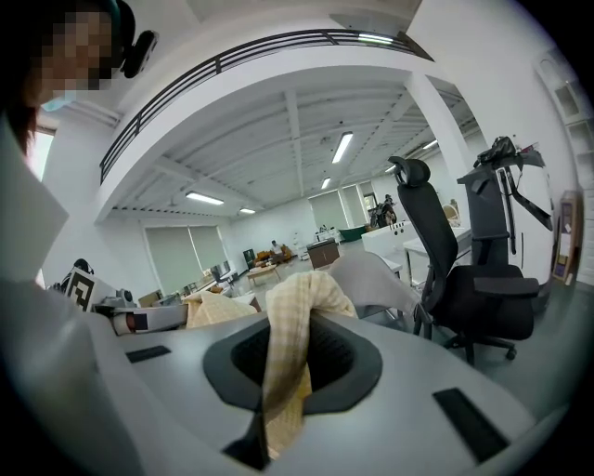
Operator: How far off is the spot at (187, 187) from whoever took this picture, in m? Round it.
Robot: Roughly 2.16m
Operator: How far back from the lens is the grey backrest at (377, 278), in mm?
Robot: Roughly 571mm
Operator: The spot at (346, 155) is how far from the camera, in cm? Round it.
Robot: Roughly 356cm
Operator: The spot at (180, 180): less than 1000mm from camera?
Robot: No
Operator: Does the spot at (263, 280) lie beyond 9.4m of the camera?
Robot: No
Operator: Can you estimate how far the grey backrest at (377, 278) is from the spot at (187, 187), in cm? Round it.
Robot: Roughly 314cm
